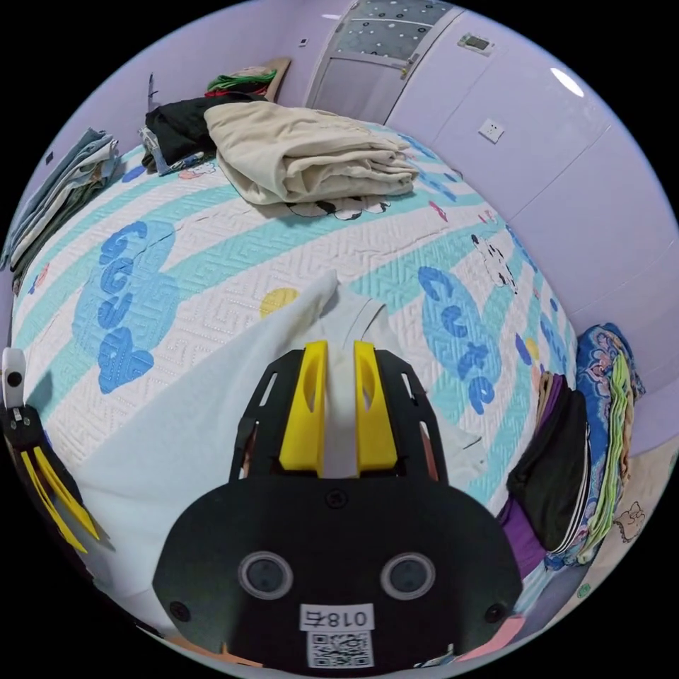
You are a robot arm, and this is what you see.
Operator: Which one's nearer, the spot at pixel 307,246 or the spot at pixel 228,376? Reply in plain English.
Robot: In the comparison between the spot at pixel 307,246 and the spot at pixel 228,376, the closer to the camera is the spot at pixel 228,376.
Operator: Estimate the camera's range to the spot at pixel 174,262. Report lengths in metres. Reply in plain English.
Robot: The spot at pixel 174,262 has a depth from the camera of 0.175 m.
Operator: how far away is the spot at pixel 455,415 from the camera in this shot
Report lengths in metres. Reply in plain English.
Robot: In this image, the depth of the spot at pixel 455,415 is roughly 0.221 m.
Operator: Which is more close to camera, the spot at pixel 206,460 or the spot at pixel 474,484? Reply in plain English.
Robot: Of the spot at pixel 206,460 and the spot at pixel 474,484, the lower depth value goes to the spot at pixel 206,460.
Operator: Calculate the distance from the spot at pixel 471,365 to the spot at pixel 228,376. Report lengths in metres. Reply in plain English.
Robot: The real-world distance between the spot at pixel 471,365 and the spot at pixel 228,376 is approximately 0.307 m.
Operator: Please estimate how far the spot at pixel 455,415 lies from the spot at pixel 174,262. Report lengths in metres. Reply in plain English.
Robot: The spot at pixel 174,262 lies at a distance from the spot at pixel 455,415 of about 0.395 m.
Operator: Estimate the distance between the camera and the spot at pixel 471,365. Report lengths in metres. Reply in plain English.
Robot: Along the camera's viewing axis, the spot at pixel 471,365 is 0.256 m out.
